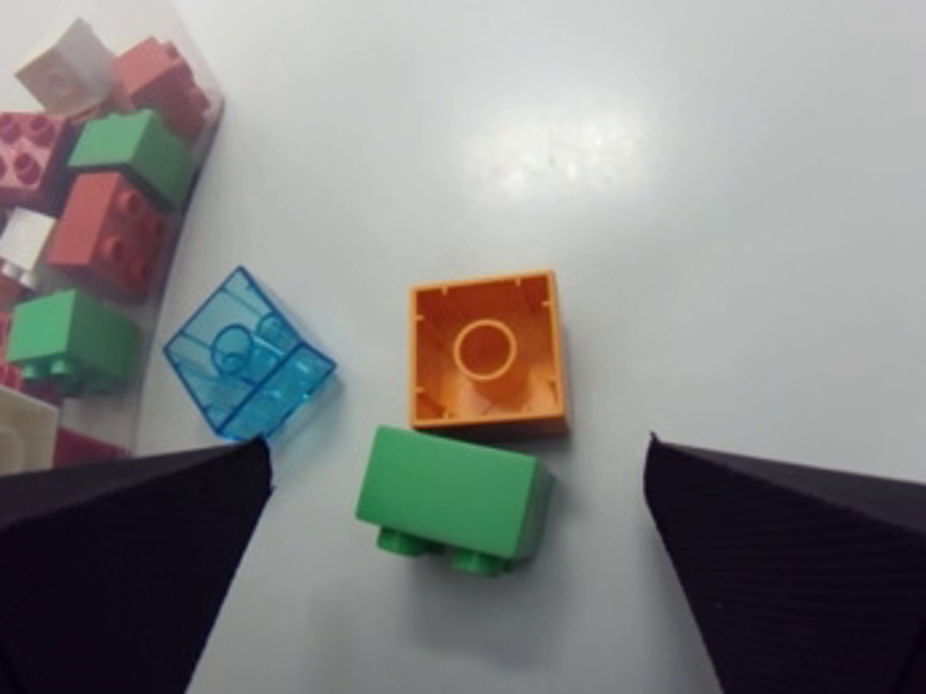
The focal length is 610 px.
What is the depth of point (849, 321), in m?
0.125
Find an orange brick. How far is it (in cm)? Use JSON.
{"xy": [487, 351], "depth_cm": 13.0}
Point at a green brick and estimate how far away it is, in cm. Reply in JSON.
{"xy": [457, 505], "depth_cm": 10.4}
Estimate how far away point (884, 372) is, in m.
0.118
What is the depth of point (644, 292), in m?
0.143
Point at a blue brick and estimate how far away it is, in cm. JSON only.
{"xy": [246, 351], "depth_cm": 14.0}
